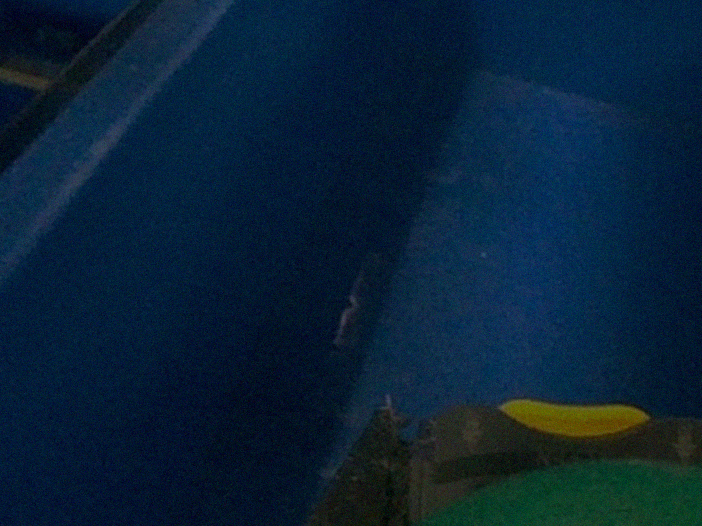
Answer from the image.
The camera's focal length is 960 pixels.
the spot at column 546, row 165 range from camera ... 522 millimeters
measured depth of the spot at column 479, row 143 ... 528 millimeters
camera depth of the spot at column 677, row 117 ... 564 millimeters
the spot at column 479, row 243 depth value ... 474 millimeters
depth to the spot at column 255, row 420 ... 386 millimeters
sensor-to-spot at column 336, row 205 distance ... 481 millimeters
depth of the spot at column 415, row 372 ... 415 millimeters
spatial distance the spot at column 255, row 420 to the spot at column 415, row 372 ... 73 millimeters
